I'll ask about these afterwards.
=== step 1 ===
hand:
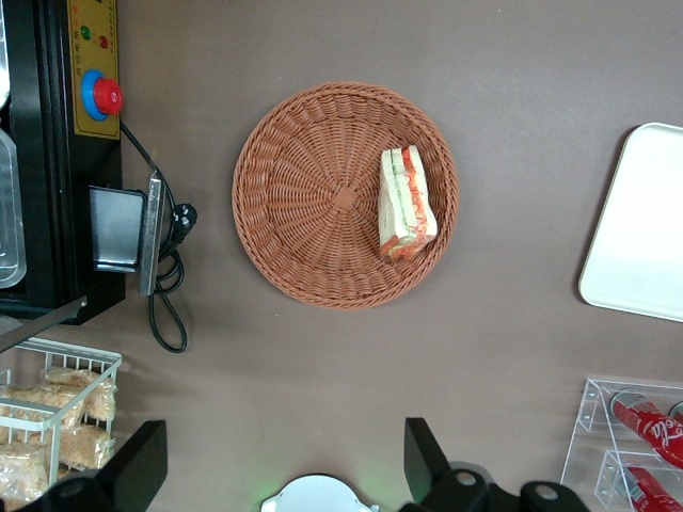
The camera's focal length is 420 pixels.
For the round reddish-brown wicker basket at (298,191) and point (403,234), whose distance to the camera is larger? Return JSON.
{"value": "round reddish-brown wicker basket at (298,191)"}
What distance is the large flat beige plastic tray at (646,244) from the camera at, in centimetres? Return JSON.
{"value_cm": 59.6}
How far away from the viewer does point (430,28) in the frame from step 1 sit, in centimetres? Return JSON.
{"value_cm": 54.0}
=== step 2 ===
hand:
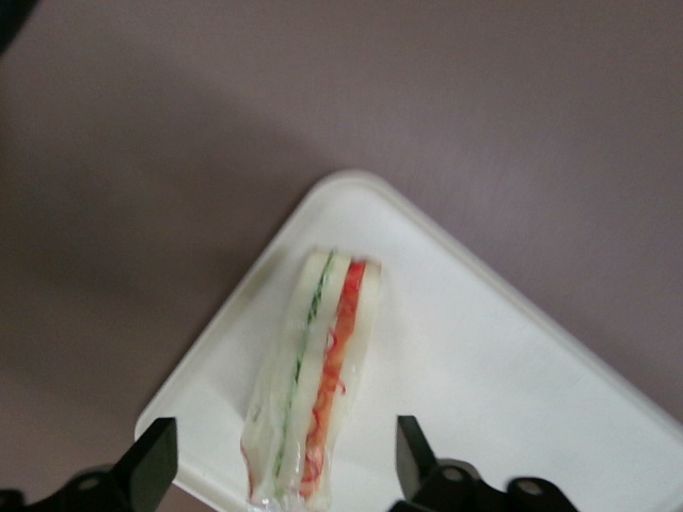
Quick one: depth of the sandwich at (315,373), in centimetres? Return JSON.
{"value_cm": 20.9}
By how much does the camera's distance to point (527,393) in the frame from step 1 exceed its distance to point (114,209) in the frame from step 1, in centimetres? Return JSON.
{"value_cm": 11.9}
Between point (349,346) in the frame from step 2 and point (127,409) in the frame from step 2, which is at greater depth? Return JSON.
{"value": "point (127,409) in the frame from step 2"}
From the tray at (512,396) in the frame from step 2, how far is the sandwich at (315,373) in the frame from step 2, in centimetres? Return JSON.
{"value_cm": 16.1}
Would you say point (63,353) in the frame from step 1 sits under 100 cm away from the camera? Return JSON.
{"value": true}
